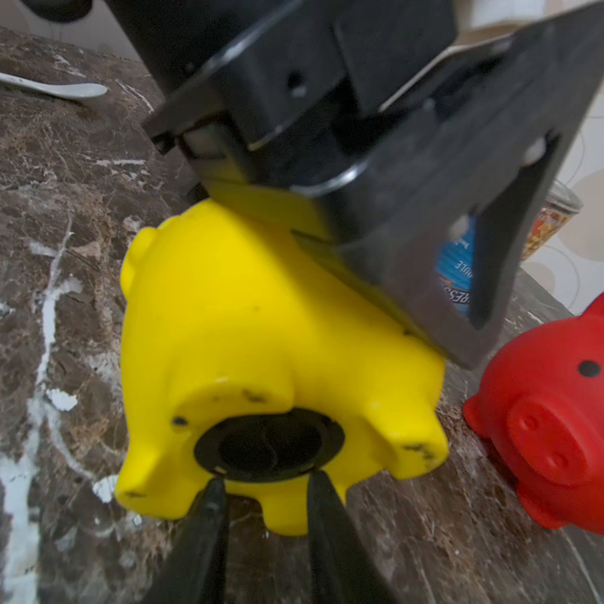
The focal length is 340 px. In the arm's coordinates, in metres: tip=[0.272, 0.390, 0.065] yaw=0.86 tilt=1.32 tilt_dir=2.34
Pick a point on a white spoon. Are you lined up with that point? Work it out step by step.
White spoon: pixel (10, 79)
Spot straight below the gripper: (219, 546)
Gap right in the picture ≈ -0.213 m
Gap up in the picture ≈ 0.273 m
Picture right, in the arm's axes = (cos(yaw), sin(yaw)) = (cos(0.86), sin(0.86)) = (0.652, 0.758)
Picture up, in the arm's axes = (-sin(yaw), cos(yaw)) = (-0.758, 0.652)
Move = gap right × picture right + gap up × picture up = -0.213 × (0.652, 0.758) + 0.273 × (-0.758, 0.652) = (-0.346, 0.017) m
New position = tip + move = (0.272, 0.390) + (-0.346, 0.017) = (-0.074, 0.407) m
Distance to move = √((-0.346)² + 0.017²) = 0.346 m
Lined up (within 0.02 m)? 0.346 ≥ 0.02, so no
